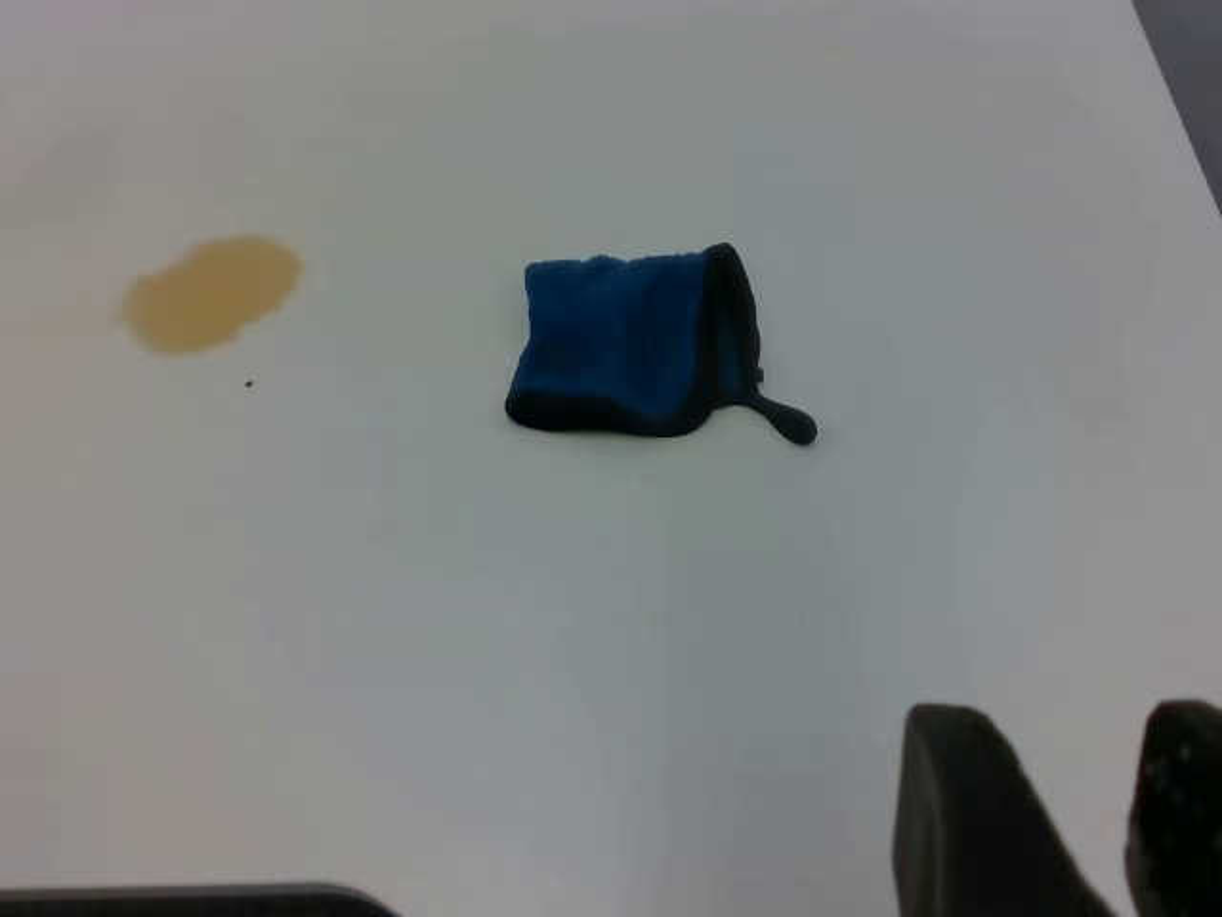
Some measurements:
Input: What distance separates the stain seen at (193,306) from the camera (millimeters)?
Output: About 614 mm from the camera.
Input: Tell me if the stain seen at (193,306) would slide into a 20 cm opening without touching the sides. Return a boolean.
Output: true
